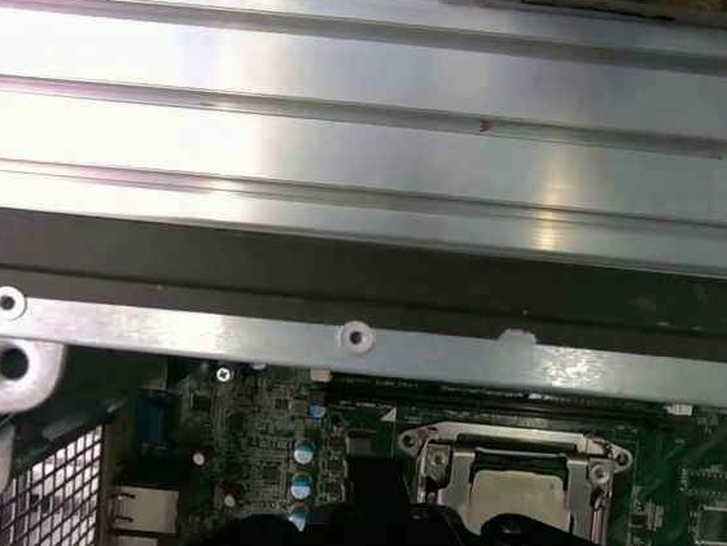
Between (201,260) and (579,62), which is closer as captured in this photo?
(201,260)

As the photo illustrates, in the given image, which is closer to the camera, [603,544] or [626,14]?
[603,544]

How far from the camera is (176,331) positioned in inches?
2.82

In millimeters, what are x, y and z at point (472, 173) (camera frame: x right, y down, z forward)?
(52, -48, 252)

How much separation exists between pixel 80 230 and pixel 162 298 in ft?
0.05

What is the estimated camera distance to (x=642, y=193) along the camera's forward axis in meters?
0.26

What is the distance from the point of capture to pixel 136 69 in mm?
238

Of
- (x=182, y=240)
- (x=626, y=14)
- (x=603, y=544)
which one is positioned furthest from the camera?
(x=626, y=14)

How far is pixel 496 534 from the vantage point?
0.11 meters

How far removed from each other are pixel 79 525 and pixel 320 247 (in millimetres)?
177

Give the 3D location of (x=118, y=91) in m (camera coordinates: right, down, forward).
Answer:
(-0.116, -0.086, 0.238)

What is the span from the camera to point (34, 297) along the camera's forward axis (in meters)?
0.07

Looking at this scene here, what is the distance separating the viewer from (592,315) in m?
0.07

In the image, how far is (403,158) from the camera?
25.0 centimetres

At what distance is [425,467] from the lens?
0.22 metres

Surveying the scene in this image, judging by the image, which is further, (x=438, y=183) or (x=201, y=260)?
(x=438, y=183)

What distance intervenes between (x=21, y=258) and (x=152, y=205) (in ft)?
0.59

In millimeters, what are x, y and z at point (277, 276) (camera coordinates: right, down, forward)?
(-12, 1, 71)

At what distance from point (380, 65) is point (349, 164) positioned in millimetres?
49

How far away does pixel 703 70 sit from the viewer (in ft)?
0.84

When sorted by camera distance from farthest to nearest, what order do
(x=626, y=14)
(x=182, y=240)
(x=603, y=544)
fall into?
(x=626, y=14) > (x=603, y=544) > (x=182, y=240)

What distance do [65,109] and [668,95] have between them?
0.950ft

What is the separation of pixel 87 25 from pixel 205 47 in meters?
0.06
